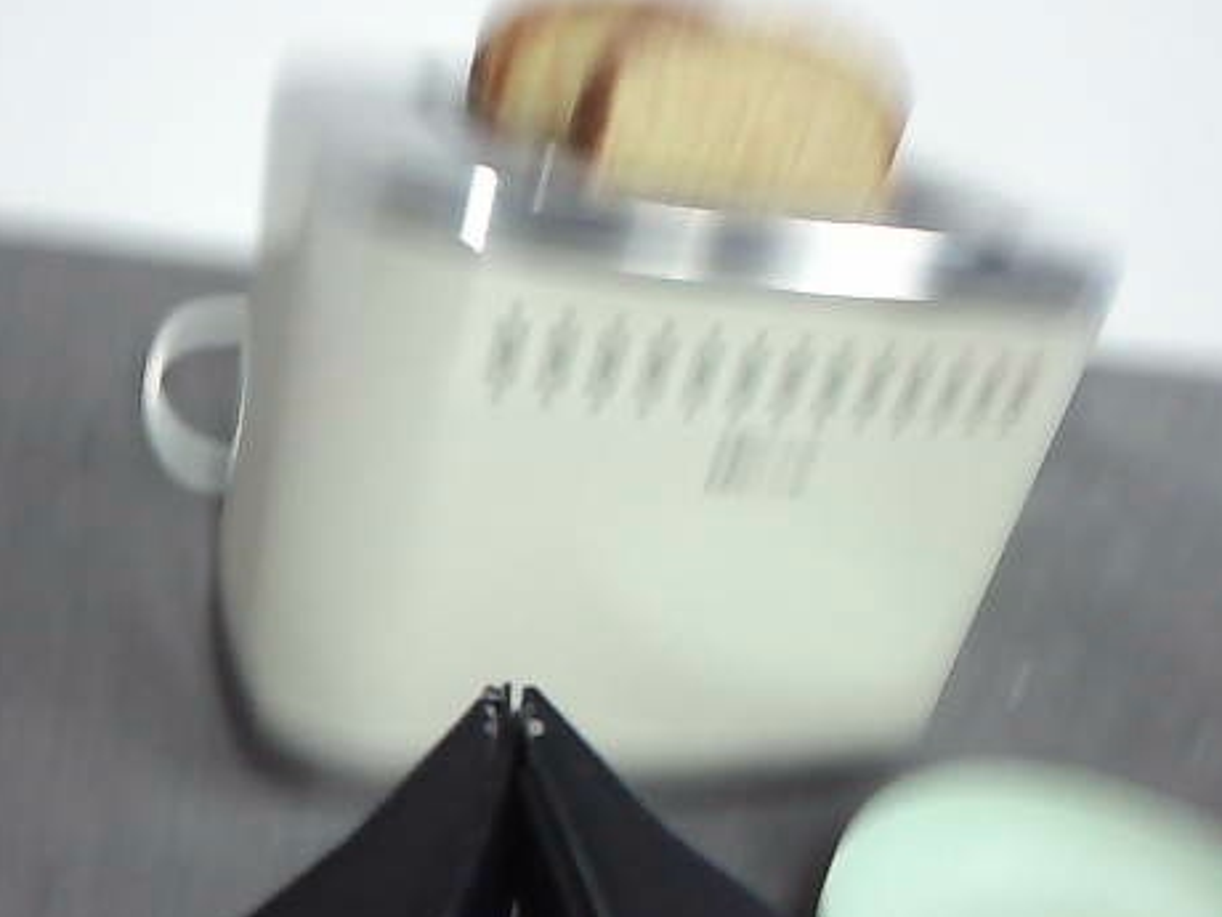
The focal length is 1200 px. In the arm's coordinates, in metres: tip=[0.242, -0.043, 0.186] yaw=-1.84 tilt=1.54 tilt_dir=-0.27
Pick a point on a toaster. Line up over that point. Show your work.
Toaster: pixel (652, 485)
Spot straight below the gripper: below the picture
Offset right in the picture ~ 0.046 m
Offset up in the picture ~ 0.188 m
Picture right, in the arm's axes = (cos(yaw), sin(yaw)) = (cos(-1.84), sin(-1.84)) = (-0.266, -0.964)
Picture up, in the arm's axes = (-sin(yaw), cos(yaw)) = (0.964, -0.266)
Move = offset right * picture right + offset up * picture up = 0.046 * (-0.266, -0.964) + 0.188 * (0.964, -0.266) = (0.169, -0.094) m
Target = tip + move = (0.242, -0.043) + (0.169, -0.094) = (0.411, -0.137) m
Length of the move = sqrt(0.169**2 + (-0.094)**2) = 0.193 m
Already lined up (within 0.02 m)? 0.193 >= 0.02, so no
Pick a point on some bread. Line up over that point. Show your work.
Bread: pixel (705, 99)
Spot straight below the gripper: below the picture
Offset right in the picture ~ 0.042 m
Offset up in the picture ~ 0.235 m
Picture right, in the arm's axes = (cos(yaw), sin(yaw)) = (cos(-1.84), sin(-1.84)) = (-0.266, -0.964)
Picture up, in the arm's axes = (-sin(yaw), cos(yaw)) = (0.964, -0.266)
Move = offset right * picture right + offset up * picture up = 0.042 * (-0.266, -0.964) + 0.235 * (0.964, -0.266) = (0.215, -0.103) m
Target = tip + move = (0.242, -0.043) + (0.215, -0.103) = (0.457, -0.146) m
Length of the move = sqrt(0.215**2 + (-0.103)**2) = 0.238 m
Already lined up (within 0.02 m)? 0.238 >= 0.02, so no
